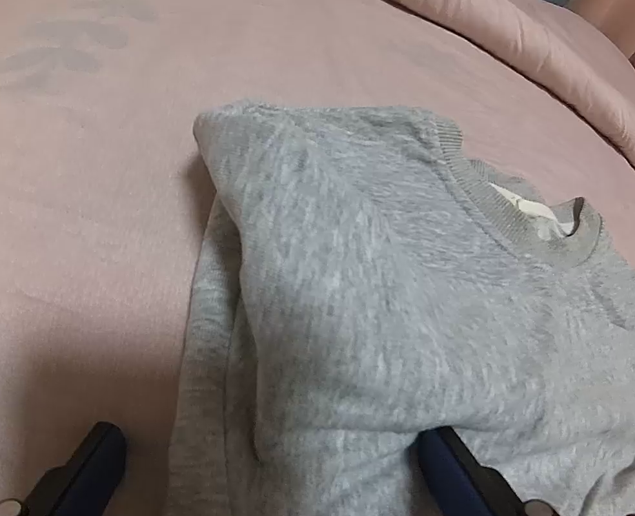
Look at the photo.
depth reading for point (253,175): 0.119 metres
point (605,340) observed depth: 0.179 metres
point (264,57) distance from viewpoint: 0.219 metres
